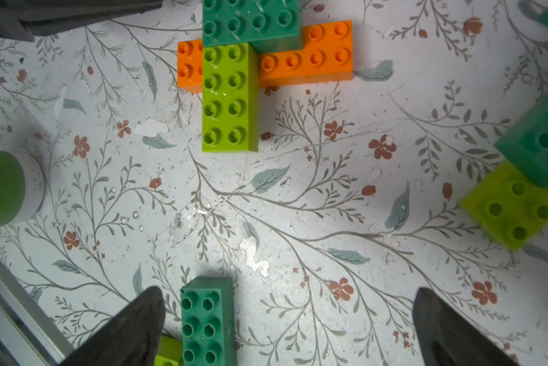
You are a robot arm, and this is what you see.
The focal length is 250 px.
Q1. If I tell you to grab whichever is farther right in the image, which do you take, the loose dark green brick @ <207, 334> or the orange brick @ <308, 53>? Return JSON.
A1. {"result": "the orange brick"}

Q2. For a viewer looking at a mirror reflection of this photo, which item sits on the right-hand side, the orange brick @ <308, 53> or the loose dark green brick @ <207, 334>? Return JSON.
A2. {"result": "the loose dark green brick"}

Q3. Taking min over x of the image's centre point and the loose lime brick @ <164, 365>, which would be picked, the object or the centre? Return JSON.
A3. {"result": "the object"}

